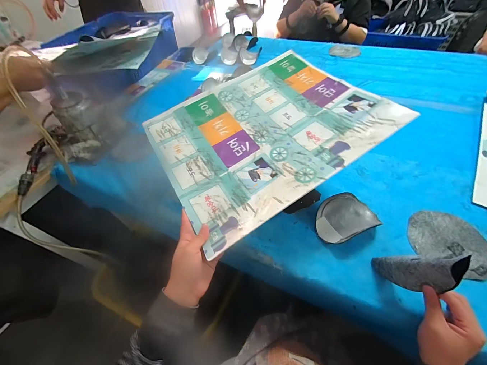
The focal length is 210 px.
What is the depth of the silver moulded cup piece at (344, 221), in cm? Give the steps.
Edges: (316, 233), (369, 208)
True span ≈ 13.3 cm
Span in the image = √((369 - 316)² + (233 - 208)²) = 59 px
Depth = focal length × true span / span in the image = 210 × 13.3 / 59 = 47.3 cm
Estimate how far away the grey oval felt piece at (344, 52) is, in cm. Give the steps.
Edges: (328, 50), (361, 53)
True span ≈ 16.2 cm
Span in the image = √((361 - 328)² + (53 - 50)²) = 33 px
Depth = focal length × true span / span in the image = 210 × 16.2 / 33 = 103.1 cm
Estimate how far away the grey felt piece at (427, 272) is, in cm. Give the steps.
Edges: (371, 266), (469, 264)
True span ≈ 16.5 cm
Span in the image = √((469 - 371)² + (266 - 264)²) = 98 px
Depth = focal length × true span / span in the image = 210 × 16.5 / 98 = 35.4 cm
